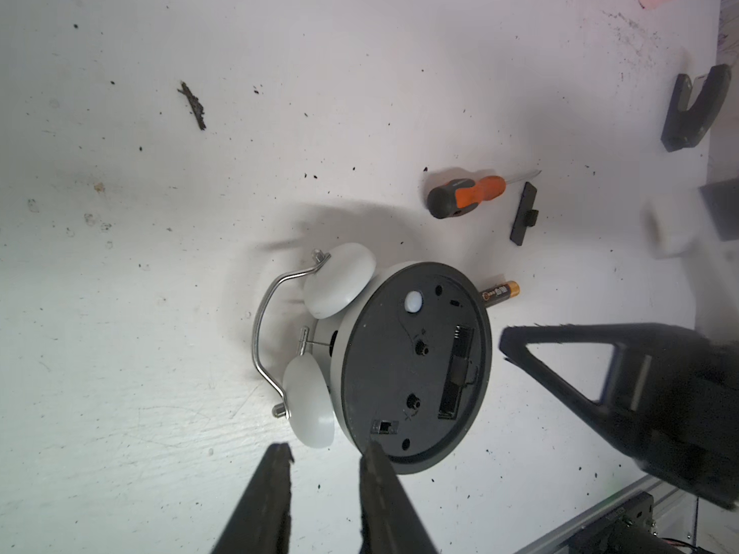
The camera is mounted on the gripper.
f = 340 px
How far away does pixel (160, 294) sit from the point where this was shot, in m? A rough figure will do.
~0.17 m
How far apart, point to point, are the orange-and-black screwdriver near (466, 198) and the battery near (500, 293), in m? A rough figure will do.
~0.09 m
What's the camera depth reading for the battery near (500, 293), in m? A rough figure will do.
~0.31 m
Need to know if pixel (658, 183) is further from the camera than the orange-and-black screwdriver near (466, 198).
Yes
